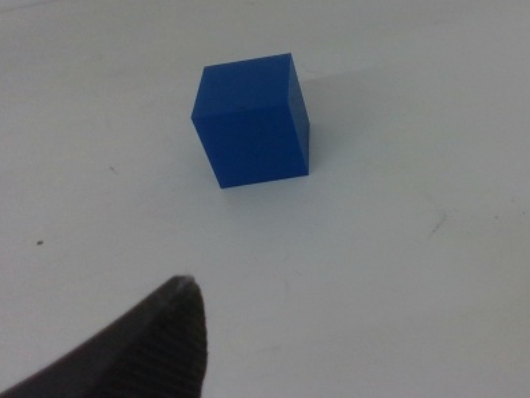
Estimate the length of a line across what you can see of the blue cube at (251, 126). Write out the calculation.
Real size ≈ 7.0 cm
Opposite edges: (240, 60), (261, 183)
Apparent size = √((261 - 240)² + (183 - 60)²) = 125 px
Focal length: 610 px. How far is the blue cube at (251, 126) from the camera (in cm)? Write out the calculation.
Distance = focal length · real size / apparent size = 610 · 7.0 / 125 = 34.2 cm
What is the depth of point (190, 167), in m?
0.367
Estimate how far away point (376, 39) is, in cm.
45.2
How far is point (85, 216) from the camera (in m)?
0.347
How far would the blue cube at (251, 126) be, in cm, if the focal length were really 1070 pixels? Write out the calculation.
Distance = focal length · real size / apparent size = 1070 · 7.0 / 125 = 59.9 cm
